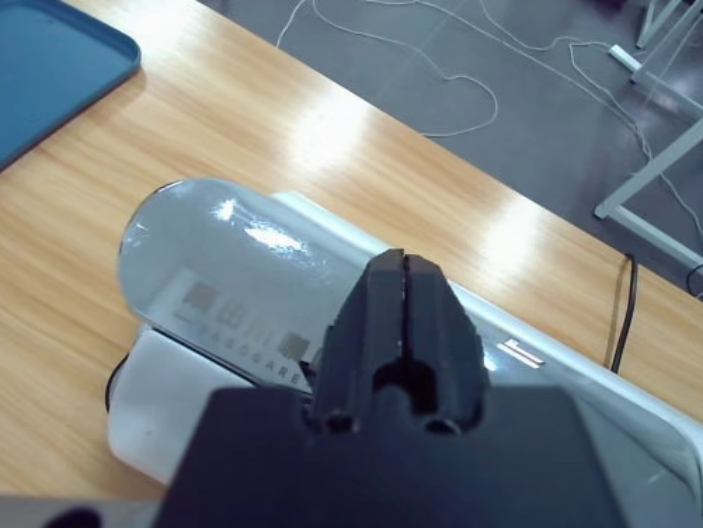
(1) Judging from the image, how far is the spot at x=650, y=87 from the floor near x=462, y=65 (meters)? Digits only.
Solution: 1.25
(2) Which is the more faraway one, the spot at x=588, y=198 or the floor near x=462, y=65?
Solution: floor near x=462, y=65
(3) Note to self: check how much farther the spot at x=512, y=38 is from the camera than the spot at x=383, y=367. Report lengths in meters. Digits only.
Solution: 2.08
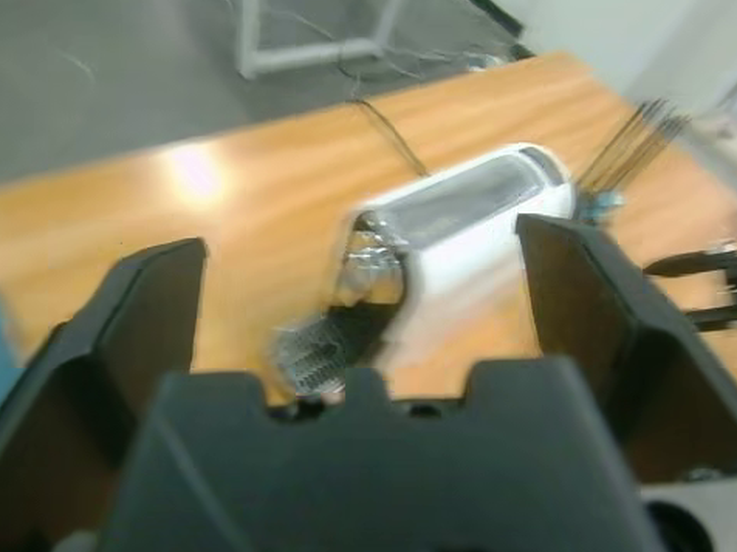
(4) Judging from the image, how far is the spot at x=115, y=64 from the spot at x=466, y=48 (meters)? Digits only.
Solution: 1.70
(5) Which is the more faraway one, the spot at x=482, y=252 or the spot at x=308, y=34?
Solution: spot at x=308, y=34
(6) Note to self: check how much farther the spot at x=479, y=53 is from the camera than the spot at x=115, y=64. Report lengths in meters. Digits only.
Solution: 0.73
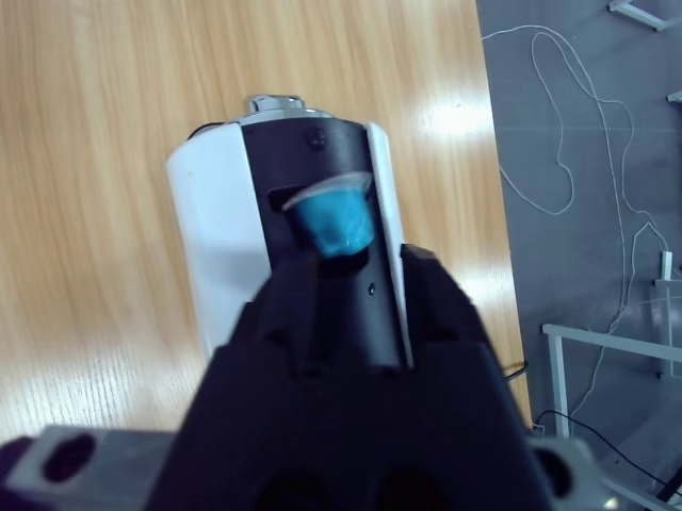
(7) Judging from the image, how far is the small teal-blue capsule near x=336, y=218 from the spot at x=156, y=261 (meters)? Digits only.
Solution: 0.24
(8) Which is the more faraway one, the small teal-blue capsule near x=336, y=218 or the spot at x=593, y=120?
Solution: spot at x=593, y=120
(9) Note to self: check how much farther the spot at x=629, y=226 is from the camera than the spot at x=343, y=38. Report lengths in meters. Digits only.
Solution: 1.59
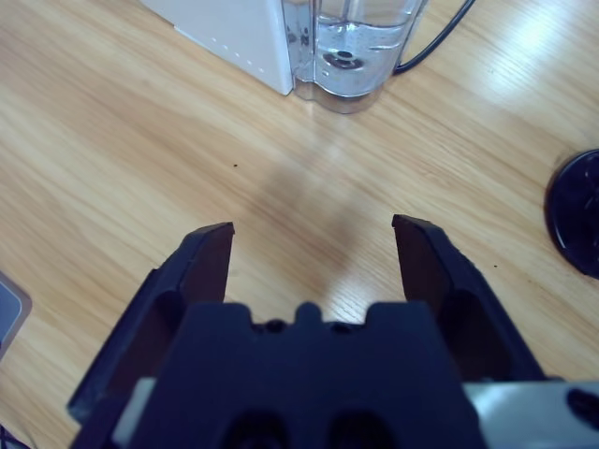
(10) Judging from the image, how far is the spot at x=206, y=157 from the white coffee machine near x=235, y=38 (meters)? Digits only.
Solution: 0.09
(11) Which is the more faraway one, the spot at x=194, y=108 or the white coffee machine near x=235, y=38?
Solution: spot at x=194, y=108
